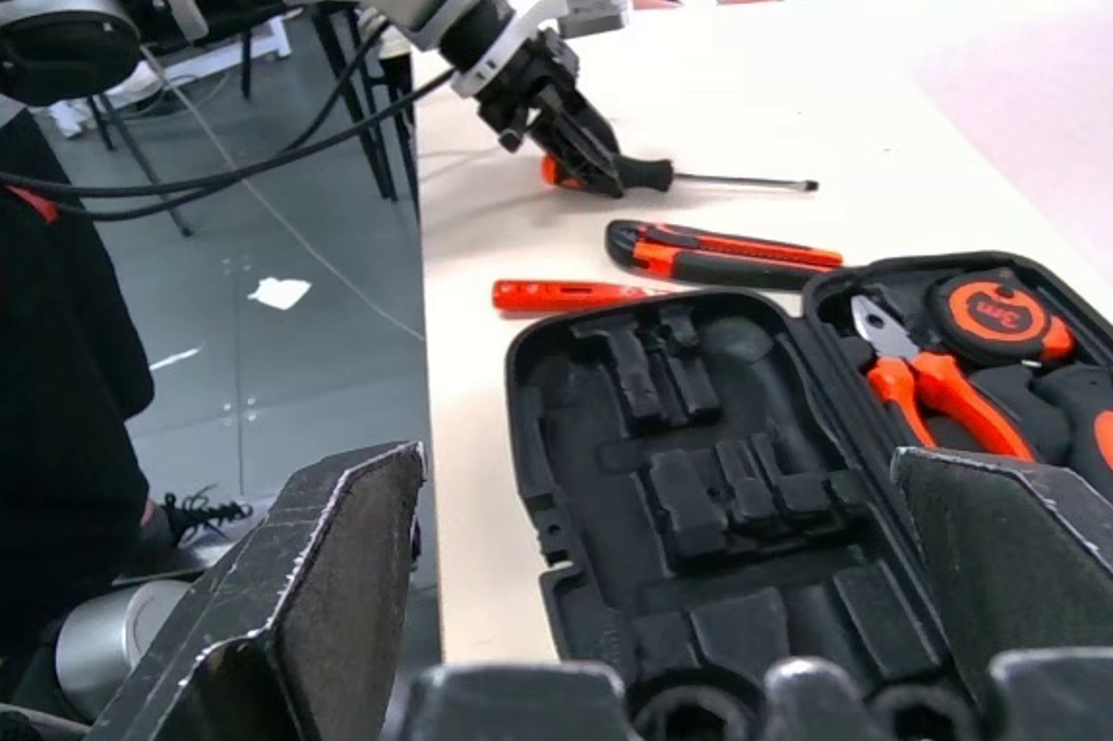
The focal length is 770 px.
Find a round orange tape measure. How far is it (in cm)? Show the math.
Location: (992, 322)
Edges: (937, 323), (1051, 315)
Span in the image = √((1051 − 937)² + (323 − 315)²) = 114 px
Actual span ≈ 5.6 cm
Depth = focal length × actual span / span in the image = 770 × 5.6 / 114 = 37.8 cm
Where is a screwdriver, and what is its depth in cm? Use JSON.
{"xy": [639, 173], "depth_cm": 48.4}
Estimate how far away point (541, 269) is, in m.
0.44
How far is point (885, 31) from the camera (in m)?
0.66
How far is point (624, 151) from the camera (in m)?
0.53
